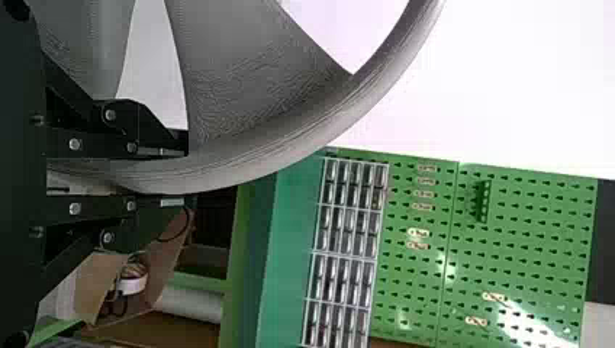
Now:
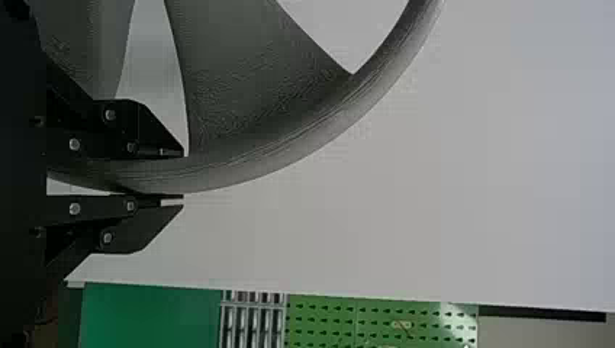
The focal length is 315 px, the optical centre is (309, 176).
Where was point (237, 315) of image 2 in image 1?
[327, 264]
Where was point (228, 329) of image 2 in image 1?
[318, 277]
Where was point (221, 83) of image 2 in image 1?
moved
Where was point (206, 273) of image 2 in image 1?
[411, 138]
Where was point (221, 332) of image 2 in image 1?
[310, 280]
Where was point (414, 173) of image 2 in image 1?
out of view
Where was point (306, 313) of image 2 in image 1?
[391, 275]
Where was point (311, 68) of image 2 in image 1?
moved
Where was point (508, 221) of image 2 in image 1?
out of view
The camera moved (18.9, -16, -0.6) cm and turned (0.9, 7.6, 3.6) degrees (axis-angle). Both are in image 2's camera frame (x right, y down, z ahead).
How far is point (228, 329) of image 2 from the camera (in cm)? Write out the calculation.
Same point in image 1: (318, 277)
Lens distortion: small
With the camera's turn undone = (318, 277) rotated by (-0.9, -7.6, -3.6) degrees = (283, 283)
Parallax in x = 283 - 228 = 55 px
Pixels from centre = 283 - 309 = -26 px
Depth = (focal length * move right - pixels from centre * move ahead) / parallax = (315 * 18.9 - (-26) * (-0.6)) / 55 = (5953.5 - 15.6) / 55 = 5937.9 / 55 = 108.0 cm
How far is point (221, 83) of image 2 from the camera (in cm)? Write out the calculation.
Same point in image 1: it moved, so can't triangulate
Depth by eye: about 14.4 cm
